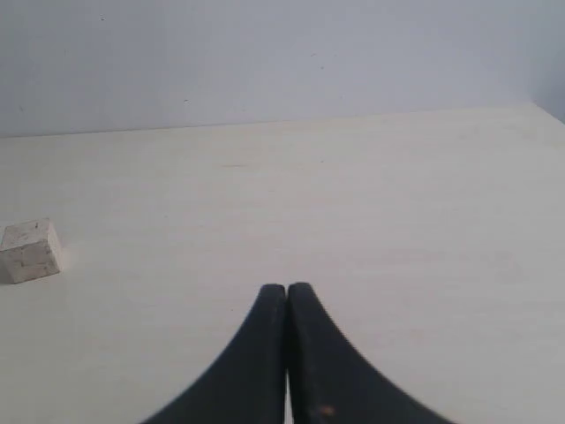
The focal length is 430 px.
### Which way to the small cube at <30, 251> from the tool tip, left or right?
Left.

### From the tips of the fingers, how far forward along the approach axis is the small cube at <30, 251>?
Approximately 248 mm.

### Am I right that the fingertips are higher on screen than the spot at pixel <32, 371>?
Yes.

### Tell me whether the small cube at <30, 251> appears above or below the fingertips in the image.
Above.

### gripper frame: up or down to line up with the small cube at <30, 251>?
Down.

